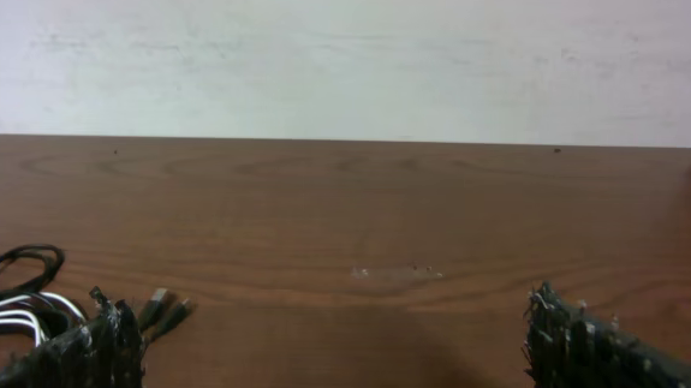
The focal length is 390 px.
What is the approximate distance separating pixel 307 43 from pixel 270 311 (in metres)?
0.383

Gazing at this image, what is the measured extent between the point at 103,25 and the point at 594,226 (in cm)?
66.7

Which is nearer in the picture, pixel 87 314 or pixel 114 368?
pixel 114 368

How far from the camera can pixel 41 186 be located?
1.538ft

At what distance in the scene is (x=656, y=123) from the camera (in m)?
0.611

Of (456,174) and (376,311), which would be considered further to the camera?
(456,174)

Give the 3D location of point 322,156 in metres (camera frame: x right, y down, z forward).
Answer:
(-0.033, -0.053, 0.558)

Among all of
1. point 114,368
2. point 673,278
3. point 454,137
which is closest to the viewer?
point 114,368

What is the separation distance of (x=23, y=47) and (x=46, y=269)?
39.3 centimetres

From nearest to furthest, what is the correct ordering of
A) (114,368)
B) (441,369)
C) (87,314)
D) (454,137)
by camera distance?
1. (114,368)
2. (441,369)
3. (87,314)
4. (454,137)

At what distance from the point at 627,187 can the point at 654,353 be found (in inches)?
20.84

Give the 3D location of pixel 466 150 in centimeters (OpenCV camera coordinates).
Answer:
(17.8, -6.4, 58.5)

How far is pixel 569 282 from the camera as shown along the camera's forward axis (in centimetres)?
34.9

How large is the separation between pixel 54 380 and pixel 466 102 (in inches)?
23.57

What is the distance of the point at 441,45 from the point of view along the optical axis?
0.549m

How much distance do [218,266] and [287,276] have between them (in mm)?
68

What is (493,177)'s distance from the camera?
51.8 centimetres

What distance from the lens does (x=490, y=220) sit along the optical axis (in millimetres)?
430

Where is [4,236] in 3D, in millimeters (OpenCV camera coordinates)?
(-353, 43, 382)

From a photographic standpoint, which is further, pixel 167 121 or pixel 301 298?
pixel 167 121

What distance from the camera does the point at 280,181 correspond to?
1.618 ft

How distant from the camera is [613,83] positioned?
1.901ft

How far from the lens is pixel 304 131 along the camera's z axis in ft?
1.993
